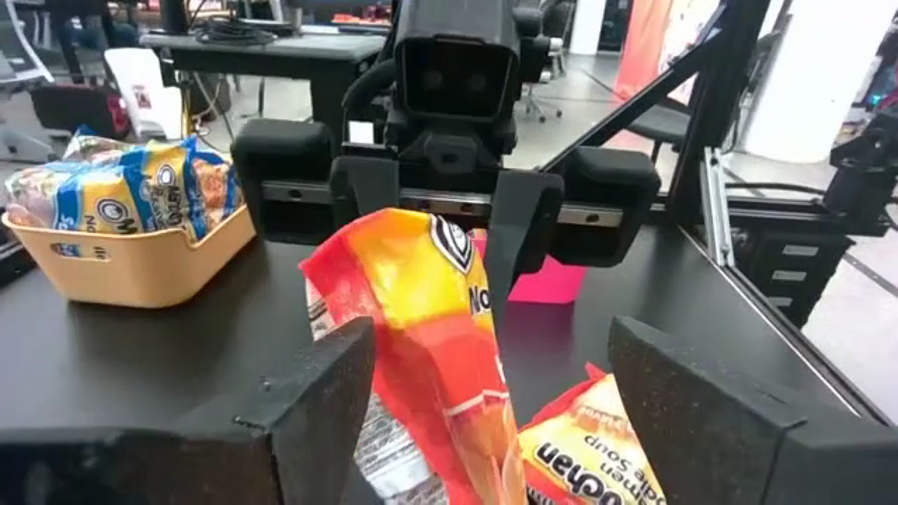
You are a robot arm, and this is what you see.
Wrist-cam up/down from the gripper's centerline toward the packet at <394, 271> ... Up.
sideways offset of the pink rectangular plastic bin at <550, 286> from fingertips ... Right: 8 cm.
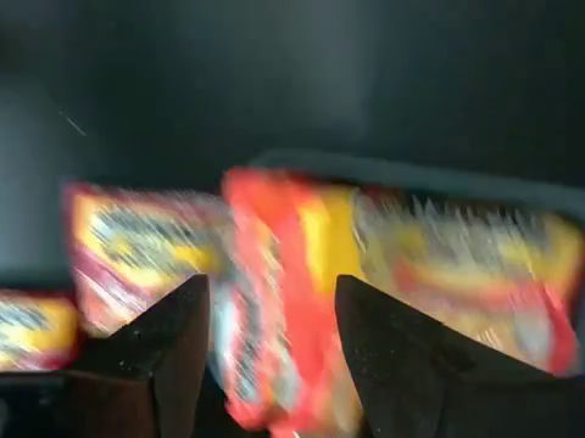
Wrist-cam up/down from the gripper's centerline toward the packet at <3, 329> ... Down.
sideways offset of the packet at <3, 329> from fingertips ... Left: 19 cm.
